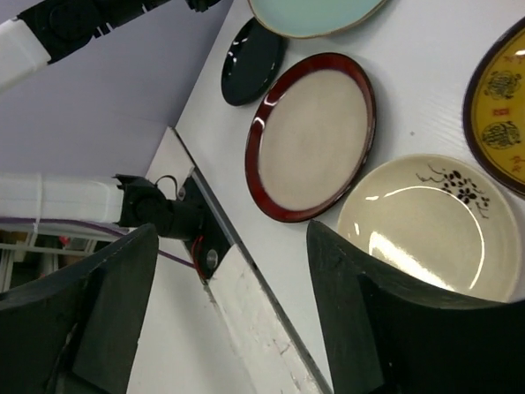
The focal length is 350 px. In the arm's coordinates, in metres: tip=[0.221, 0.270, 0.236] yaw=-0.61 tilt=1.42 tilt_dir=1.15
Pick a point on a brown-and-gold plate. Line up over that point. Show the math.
Brown-and-gold plate: at (498, 102)
Going straight down, the gripper lands at: (451, 281)
Error right in the image: about 0.072 m
Error up in the image: about 0.121 m
Image right, in the arm's axes = (cos(yaw), sin(yaw)) = (cos(-0.61), sin(-0.61)) = (0.820, -0.573)
Image up, in the arm's axes = (-sin(yaw), cos(yaw)) = (0.573, 0.820)
Move = error right * image right + error up * image up = 0.072 * (0.820, -0.573) + 0.121 * (0.573, 0.820) = (0.128, 0.058) m
Goal = tip + move = (0.221, 0.270) + (0.128, 0.058) = (0.349, 0.328) m
Length of the move = sqrt(0.128^2 + 0.058^2) = 0.141 m
Already lined up (within 0.02 m)? 0.141 >= 0.02, so no
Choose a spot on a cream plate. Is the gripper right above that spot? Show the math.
Cream plate: at (428, 226)
Going straight down, the gripper lands at: (451, 281)
Error right in the image: about -0.006 m
Error up in the image: about 0.046 m
Image right, in the arm's axes = (cos(yaw), sin(yaw)) = (cos(-0.61), sin(-0.61)) = (0.820, -0.573)
Image up, in the arm's axes = (-sin(yaw), cos(yaw)) = (0.573, 0.820)
Move = error right * image right + error up * image up = -0.006 * (0.820, -0.573) + 0.046 * (0.573, 0.820) = (0.021, 0.041) m
Goal = tip + move = (0.221, 0.270) + (0.021, 0.041) = (0.242, 0.311) m
Length of the move = sqrt(0.021^2 + 0.041^2) = 0.046 m
Lined up (within 0.02 m)? 0.046 >= 0.02, so no
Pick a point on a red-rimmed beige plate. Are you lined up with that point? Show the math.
Red-rimmed beige plate: at (311, 134)
Going straight down, the gripper lands at: (451, 281)
Error right in the image: about -0.112 m
Error up in the image: about 0.191 m
Image right, in the arm's axes = (cos(yaw), sin(yaw)) = (cos(-0.61), sin(-0.61)) = (0.820, -0.573)
Image up, in the arm's axes = (-sin(yaw), cos(yaw)) = (0.573, 0.820)
Move = error right * image right + error up * image up = -0.112 * (0.820, -0.573) + 0.191 * (0.573, 0.820) = (0.018, 0.221) m
Goal = tip + move = (0.221, 0.270) + (0.018, 0.221) = (0.239, 0.491) m
Length of the move = sqrt(0.018^2 + 0.221^2) = 0.222 m
Lined up (within 0.02 m)? 0.222 >= 0.02, so no
